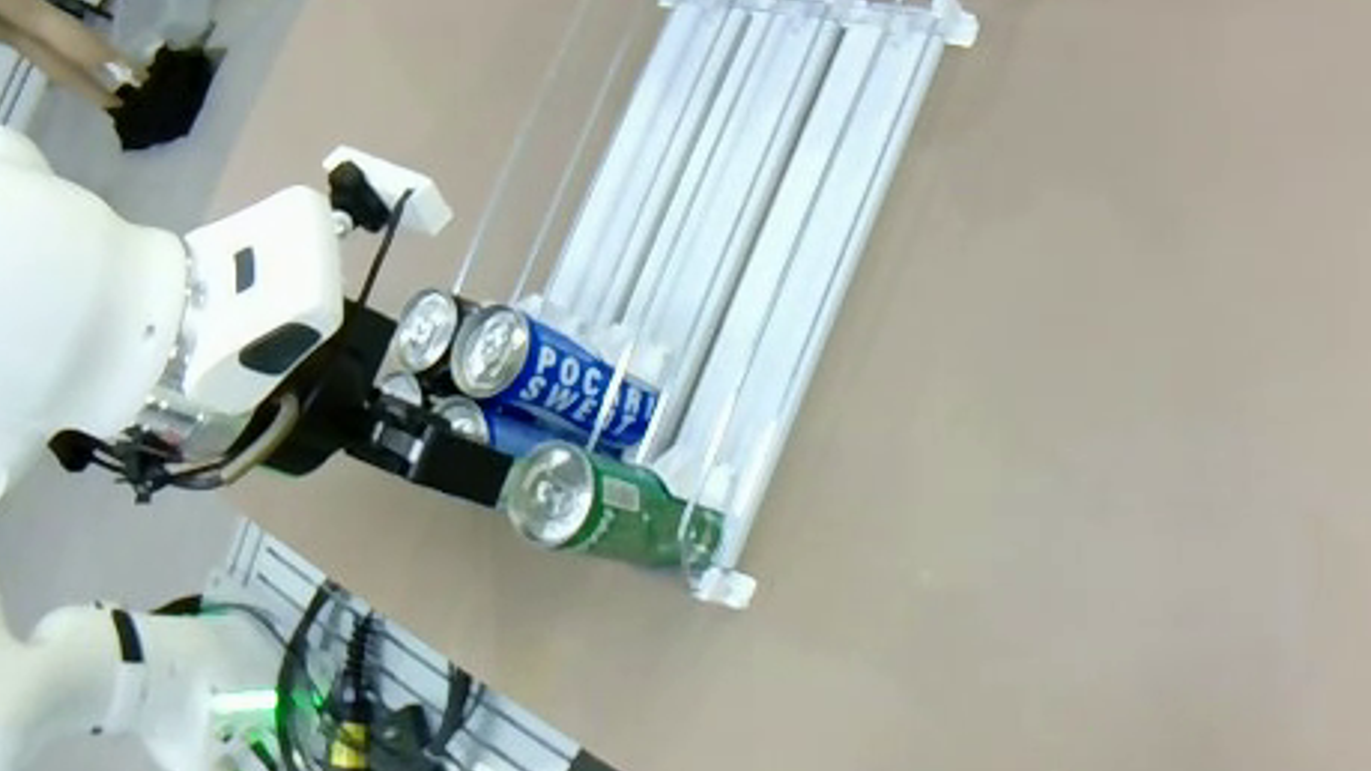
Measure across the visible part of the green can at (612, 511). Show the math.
True size ≈ 4.7 cm
Edge pixels: (599, 554), (628, 463)
Size in the image = √((628 - 599)² + (554 - 463)²) = 96 px
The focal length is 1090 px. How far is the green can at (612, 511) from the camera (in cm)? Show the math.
Depth = focal length × true size / size in the image = 1090 × 4.7 / 96 = 53.4 cm
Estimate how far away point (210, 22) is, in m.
2.788
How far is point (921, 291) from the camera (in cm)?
60.4
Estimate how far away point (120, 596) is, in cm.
247.6
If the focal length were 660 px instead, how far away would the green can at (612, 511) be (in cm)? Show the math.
Depth = focal length × true size / size in the image = 660 × 4.7 / 96 = 32.3 cm
